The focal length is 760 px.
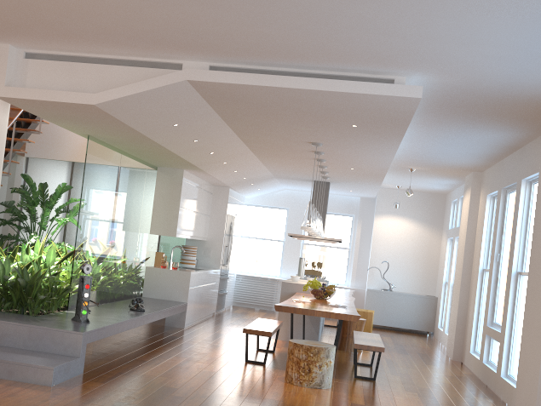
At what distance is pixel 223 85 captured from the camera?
6015 mm

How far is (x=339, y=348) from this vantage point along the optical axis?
10455 mm

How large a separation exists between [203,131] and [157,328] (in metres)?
3.44

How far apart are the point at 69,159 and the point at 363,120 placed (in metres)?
6.15

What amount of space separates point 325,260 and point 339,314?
26.0 ft

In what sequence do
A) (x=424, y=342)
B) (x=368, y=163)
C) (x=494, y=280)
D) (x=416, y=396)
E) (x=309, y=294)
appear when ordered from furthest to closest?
(x=424, y=342)
(x=309, y=294)
(x=368, y=163)
(x=494, y=280)
(x=416, y=396)

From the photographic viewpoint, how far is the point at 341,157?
9693 millimetres

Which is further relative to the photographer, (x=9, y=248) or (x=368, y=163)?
(x=9, y=248)

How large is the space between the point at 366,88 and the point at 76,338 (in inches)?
126

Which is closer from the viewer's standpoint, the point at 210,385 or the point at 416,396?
the point at 210,385

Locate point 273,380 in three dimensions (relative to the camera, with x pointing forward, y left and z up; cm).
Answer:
(735, -2, -174)

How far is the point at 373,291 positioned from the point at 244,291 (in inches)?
110

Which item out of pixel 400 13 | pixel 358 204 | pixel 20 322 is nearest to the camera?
pixel 400 13

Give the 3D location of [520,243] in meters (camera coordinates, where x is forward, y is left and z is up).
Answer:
(8.32, -2.66, -0.44)

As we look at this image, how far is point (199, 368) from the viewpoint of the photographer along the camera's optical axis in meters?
7.54

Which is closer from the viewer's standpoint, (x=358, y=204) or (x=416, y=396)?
(x=416, y=396)

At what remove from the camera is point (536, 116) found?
6.86 metres

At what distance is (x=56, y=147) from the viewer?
11653mm

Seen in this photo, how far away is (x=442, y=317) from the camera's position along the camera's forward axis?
1389 centimetres

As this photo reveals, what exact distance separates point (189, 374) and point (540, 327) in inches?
123

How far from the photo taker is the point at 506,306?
8378 millimetres

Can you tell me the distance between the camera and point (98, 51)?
6.06 metres

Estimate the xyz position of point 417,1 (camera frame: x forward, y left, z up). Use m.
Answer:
(4.20, -0.79, 1.09)
